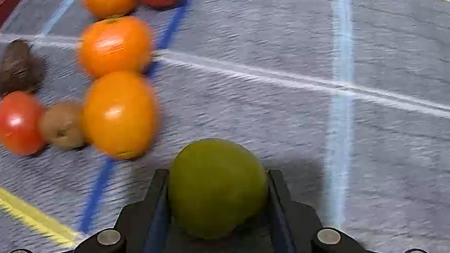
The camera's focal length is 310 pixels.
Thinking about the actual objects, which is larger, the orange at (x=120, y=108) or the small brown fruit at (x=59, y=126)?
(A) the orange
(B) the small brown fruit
A
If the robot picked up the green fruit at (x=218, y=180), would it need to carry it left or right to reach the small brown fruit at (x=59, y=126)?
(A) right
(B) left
B
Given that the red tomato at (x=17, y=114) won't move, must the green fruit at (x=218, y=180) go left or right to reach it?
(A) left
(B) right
A
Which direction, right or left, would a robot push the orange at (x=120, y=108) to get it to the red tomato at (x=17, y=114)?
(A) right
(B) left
B
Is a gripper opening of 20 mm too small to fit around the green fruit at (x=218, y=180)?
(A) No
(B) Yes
B
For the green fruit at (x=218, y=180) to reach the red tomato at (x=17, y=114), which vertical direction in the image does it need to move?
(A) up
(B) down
A
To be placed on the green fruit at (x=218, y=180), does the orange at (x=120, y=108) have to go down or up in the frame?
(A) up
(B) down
B
